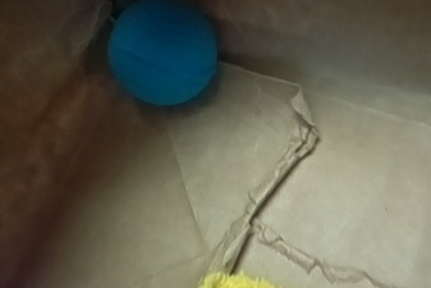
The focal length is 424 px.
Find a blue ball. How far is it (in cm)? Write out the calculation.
Pixel: (164, 51)
Edge pixels: (107, 51), (217, 51)
Apparent size = 217 - 107 = 110 px
Actual size ≈ 4.1 cm
Depth = focal length × actual size / apparent size = 424 × 4.1 / 110 = 15.8 cm
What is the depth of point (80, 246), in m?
0.165
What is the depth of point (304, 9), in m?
0.158
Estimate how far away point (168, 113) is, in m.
0.174
